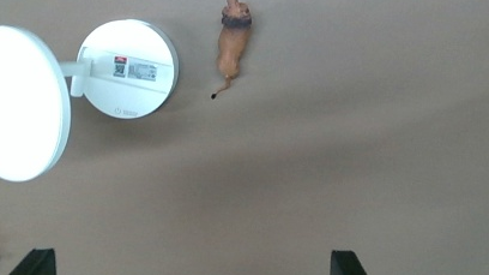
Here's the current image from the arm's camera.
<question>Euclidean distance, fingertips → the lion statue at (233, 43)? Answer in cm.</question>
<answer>36.9 cm</answer>
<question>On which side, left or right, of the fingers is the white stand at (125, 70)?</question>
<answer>Left</answer>
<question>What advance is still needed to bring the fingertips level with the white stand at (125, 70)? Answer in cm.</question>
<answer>39.6 cm</answer>
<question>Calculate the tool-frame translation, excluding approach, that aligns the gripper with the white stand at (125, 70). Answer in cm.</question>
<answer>Left: 10.8 cm and up: 4.5 cm</answer>
